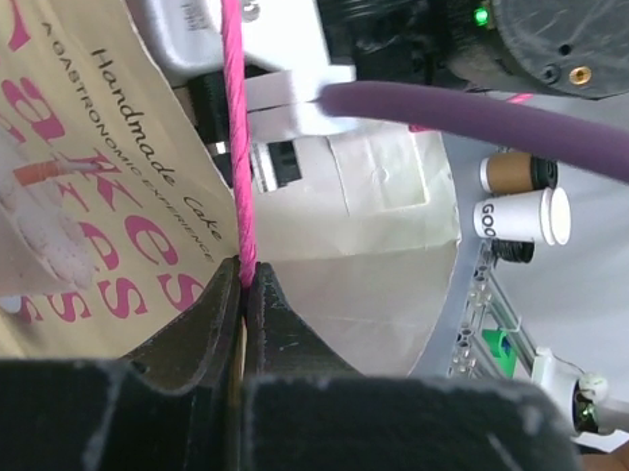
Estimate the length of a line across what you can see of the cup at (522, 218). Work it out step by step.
Actual size ≈ 7.6 cm
Endpoints: (522, 193), (522, 242)
Apparent size = 242 - 193 = 49 px
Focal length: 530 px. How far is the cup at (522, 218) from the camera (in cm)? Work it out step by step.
Distance = focal length × actual size / apparent size = 530 × 7.6 / 49 = 82.2 cm
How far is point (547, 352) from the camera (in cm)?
95.8
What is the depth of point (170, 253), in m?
0.177
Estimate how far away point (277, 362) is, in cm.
7.9
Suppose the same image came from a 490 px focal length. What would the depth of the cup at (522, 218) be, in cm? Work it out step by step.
Distance = focal length × actual size / apparent size = 490 × 7.6 / 49 = 76.0 cm
